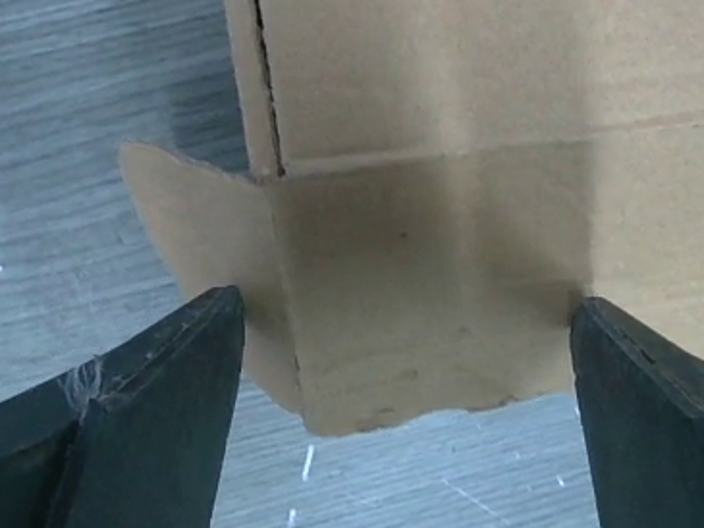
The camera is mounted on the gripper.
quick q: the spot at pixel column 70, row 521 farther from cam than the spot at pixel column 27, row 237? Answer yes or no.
No
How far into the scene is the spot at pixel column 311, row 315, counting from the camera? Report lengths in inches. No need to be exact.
Close to 6 inches.
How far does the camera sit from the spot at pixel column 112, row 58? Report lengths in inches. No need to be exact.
The depth is 7 inches.
